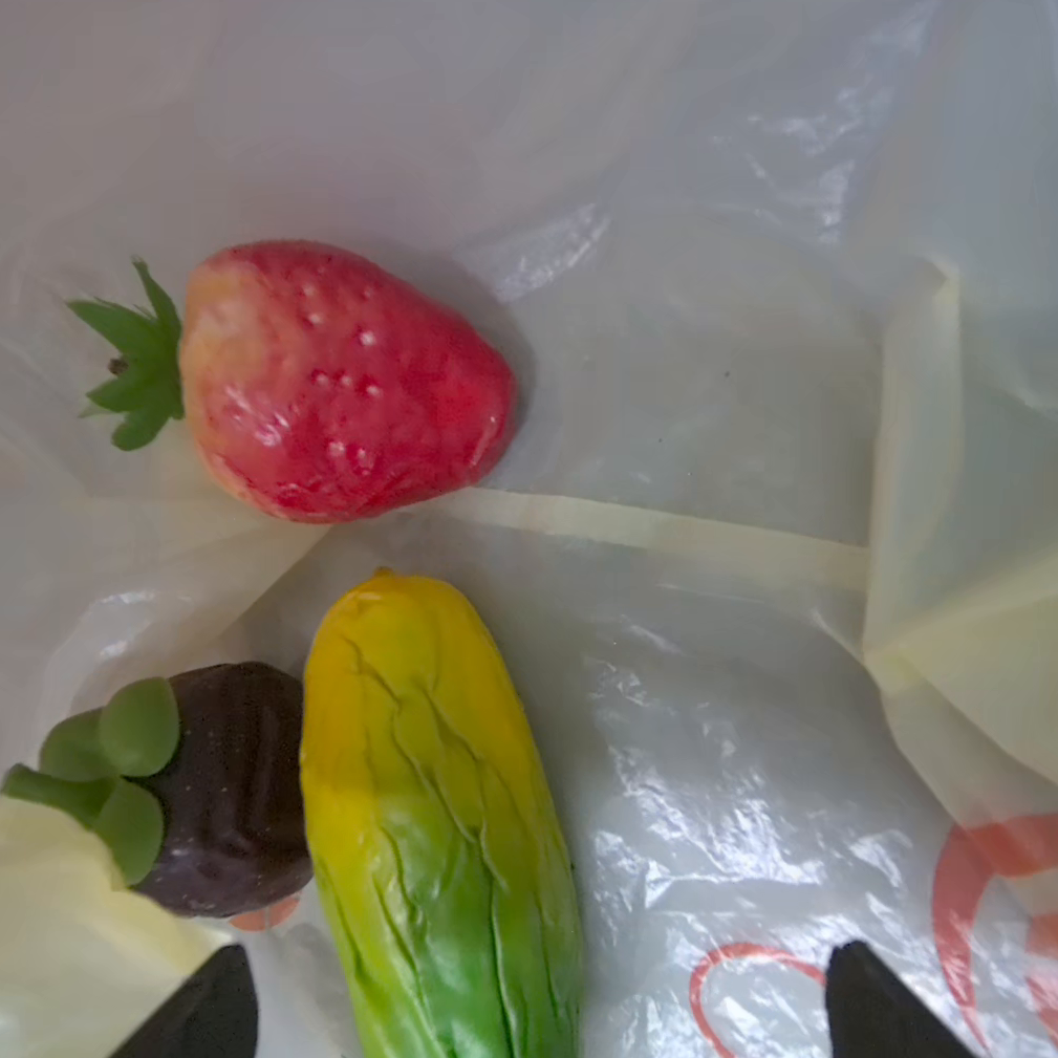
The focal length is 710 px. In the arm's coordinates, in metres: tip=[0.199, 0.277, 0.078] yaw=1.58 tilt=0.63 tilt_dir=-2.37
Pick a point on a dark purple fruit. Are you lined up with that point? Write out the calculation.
Dark purple fruit: pixel (220, 798)
Where the gripper would land, going straight down: (673, 810)
Offset right in the image ~ -0.090 m
Offset up in the image ~ 0.002 m
Image right, in the arm's axes = (cos(yaw), sin(yaw)) = (cos(1.58), sin(1.58)) = (-0.009, 1.000)
Image up, in the arm's axes = (-sin(yaw), cos(yaw)) = (-1.000, -0.009)
Move = offset right * image right + offset up * image up = -0.090 * (-0.009, 1.000) + 0.002 * (-1.000, -0.009) = (-0.001, -0.090) m
Target = tip + move = (0.199, 0.277) + (-0.001, -0.090) = (0.198, 0.187) m
Length of the move = sqrt((-0.001)**2 + (-0.090)**2) = 0.090 m
Lined up (within 0.02 m)? 0.090 >= 0.02, so no
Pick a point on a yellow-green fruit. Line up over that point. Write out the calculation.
Yellow-green fruit: pixel (438, 861)
Where the gripper would land, going straight down: (673, 810)
Offset right in the image ~ -0.031 m
Offset up in the image ~ 0.000 m
Image right, in the arm's axes = (cos(yaw), sin(yaw)) = (cos(1.58), sin(1.58)) = (-0.009, 1.000)
Image up, in the arm's axes = (-sin(yaw), cos(yaw)) = (-1.000, -0.009)
Move = offset right * image right + offset up * image up = -0.031 * (-0.009, 1.000) + 0.000 * (-1.000, -0.009) = (0.000, -0.031) m
Target = tip + move = (0.199, 0.277) + (0.000, -0.031) = (0.199, 0.246) m
Length of the move = sqrt(0.000**2 + (-0.031)**2) = 0.031 m
Lined up before moving (within 0.02 m)? 0.031 >= 0.02, so no
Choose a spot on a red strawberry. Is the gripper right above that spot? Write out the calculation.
Red strawberry: pixel (341, 384)
Where the gripper would land, going straight down: (673, 810)
Offset right in the image ~ -0.056 m
Offset up in the image ~ 0.085 m
Image right, in the arm's axes = (cos(yaw), sin(yaw)) = (cos(1.58), sin(1.58)) = (-0.009, 1.000)
Image up, in the arm's axes = (-sin(yaw), cos(yaw)) = (-1.000, -0.009)
Move = offset right * image right + offset up * image up = -0.056 * (-0.009, 1.000) + 0.085 * (-1.000, -0.009) = (-0.084, -0.057) m
Target = tip + move = (0.199, 0.277) + (-0.084, -0.057) = (0.115, 0.220) m
Length of the move = sqrt((-0.084)**2 + (-0.057)**2) = 0.102 m
Lined up (within 0.02 m)? 0.102 >= 0.02, so no
